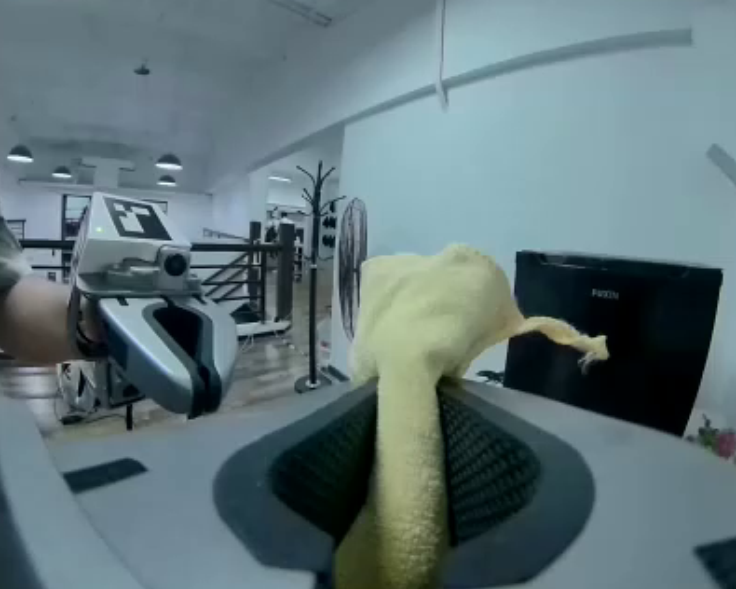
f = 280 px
**Question:** Need depth of the cloth at (435, 308) from the camera. (Unit: meters)
**Answer:** 0.11 meters

**Question:** Need depth of point (537, 114) from the camera. (Unit: meters)
**Answer:** 0.96 meters

**Question:** Need depth of point (330, 189) from the camera. (Unit: meters)
**Answer:** 2.44 meters

**Question:** Need depth of point (259, 25) from the camera. (Unit: meters)
**Answer:** 2.30 meters

